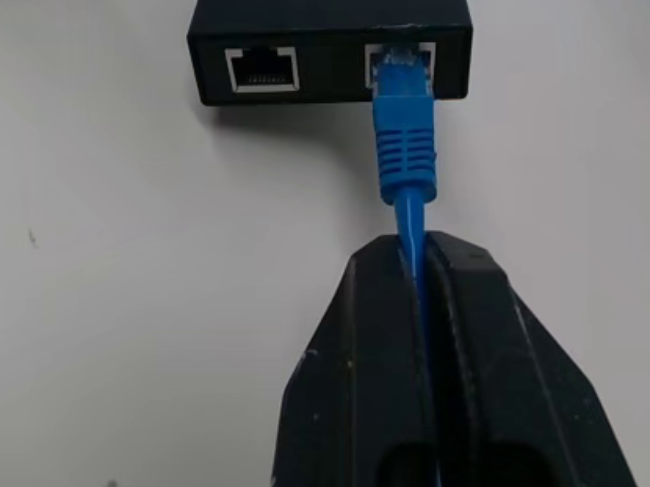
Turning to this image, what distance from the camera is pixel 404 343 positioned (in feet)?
0.22

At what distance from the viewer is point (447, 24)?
0.12 meters

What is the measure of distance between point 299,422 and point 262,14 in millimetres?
89

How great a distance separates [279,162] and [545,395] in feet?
0.32

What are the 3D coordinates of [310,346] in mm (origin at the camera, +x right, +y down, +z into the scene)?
(-2, 12, 74)

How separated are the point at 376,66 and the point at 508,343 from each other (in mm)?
74

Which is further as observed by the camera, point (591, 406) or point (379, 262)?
point (379, 262)

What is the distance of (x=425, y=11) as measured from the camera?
124 millimetres

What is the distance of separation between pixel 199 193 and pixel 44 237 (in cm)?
3.3

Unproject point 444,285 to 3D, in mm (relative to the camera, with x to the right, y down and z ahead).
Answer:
(15, 5, 77)

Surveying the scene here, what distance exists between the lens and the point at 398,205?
0.11 metres

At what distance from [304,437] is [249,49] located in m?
0.09

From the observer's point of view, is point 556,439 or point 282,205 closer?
point 556,439

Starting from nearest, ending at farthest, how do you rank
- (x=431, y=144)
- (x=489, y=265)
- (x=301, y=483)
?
(x=301, y=483)
(x=489, y=265)
(x=431, y=144)

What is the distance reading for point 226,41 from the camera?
0.400 feet

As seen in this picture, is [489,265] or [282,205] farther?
[282,205]

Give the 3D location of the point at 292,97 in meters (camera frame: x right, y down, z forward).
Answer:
(-0.007, -0.031, 0.130)

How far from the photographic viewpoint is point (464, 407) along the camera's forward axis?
6.4 centimetres

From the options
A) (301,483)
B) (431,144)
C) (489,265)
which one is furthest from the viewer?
(431,144)

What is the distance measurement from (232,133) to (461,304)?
0.09 m

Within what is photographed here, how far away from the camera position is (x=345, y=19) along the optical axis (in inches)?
4.83

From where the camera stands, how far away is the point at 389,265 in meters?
0.08

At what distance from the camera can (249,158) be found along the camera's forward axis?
14.5 centimetres
